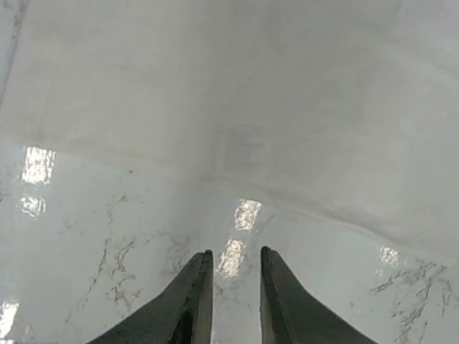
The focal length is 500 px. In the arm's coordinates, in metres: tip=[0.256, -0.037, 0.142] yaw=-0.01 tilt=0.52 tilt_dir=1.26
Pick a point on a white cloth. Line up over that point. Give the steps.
White cloth: pixel (405, 68)
Spot straight below the gripper: (196, 144)
Gap right in the picture ~ 0.117 m
Gap up in the picture ~ 0.037 m
Picture right, in the arm's axes = (cos(yaw), sin(yaw)) = (cos(-0.01), sin(-0.01)) = (1.000, -0.010)
Picture up, in the arm's axes = (-sin(yaw), cos(yaw)) = (0.010, 1.000)
Move = gap right * picture right + gap up * picture up = 0.117 * (1.000, -0.010) + 0.037 * (0.010, 1.000) = (0.117, 0.036) m
Goal = tip + move = (0.256, -0.037) + (0.117, 0.036) = (0.373, -0.001) m
Length of the move = sqrt(0.117**2 + 0.036**2) = 0.122 m
Already lined up (within 0.02 m)? 0.122 >= 0.02, so no
